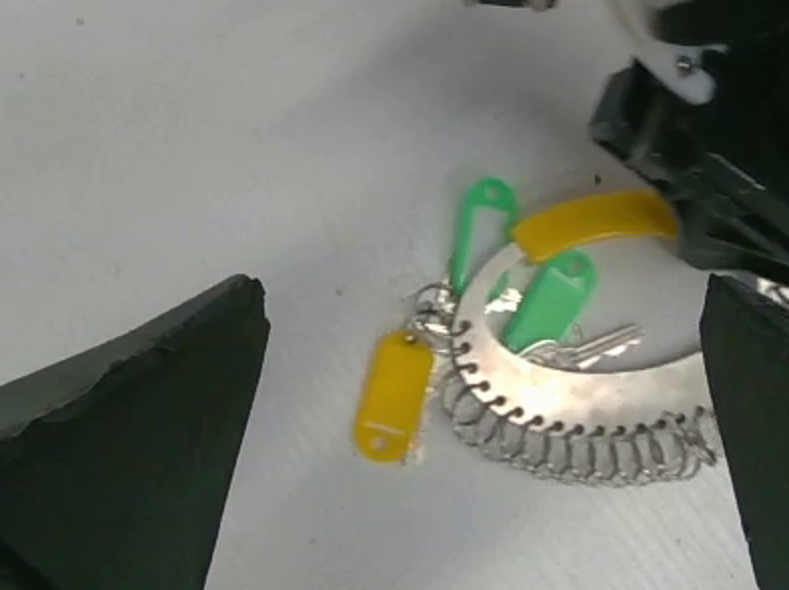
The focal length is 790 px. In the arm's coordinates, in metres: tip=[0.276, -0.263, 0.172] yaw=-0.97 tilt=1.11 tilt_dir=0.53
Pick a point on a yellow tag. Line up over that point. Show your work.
Yellow tag: pixel (389, 417)
Where the gripper would land: (428, 332)
Offset right in the image ≈ -0.014 m
Offset up in the image ≈ -0.031 m
Image right, in the arm's axes = (cos(yaw), sin(yaw)) = (cos(-0.97), sin(-0.97)) = (0.565, -0.825)
Image up, in the arm's axes = (-sin(yaw), cos(yaw)) = (0.825, 0.565)
Move = offset right * image right + offset up * image up = -0.014 * (0.565, -0.825) + (-0.031) * (0.825, 0.565) = (-0.033, -0.006) m
Goal = tip + move = (0.276, -0.263) + (-0.033, -0.006) = (0.243, -0.269) m
Length of the move = sqrt((-0.033)^2 + (-0.006)^2) = 0.034 m
Lined up before the move (within 0.02 m)? 0.034 >= 0.02, so no
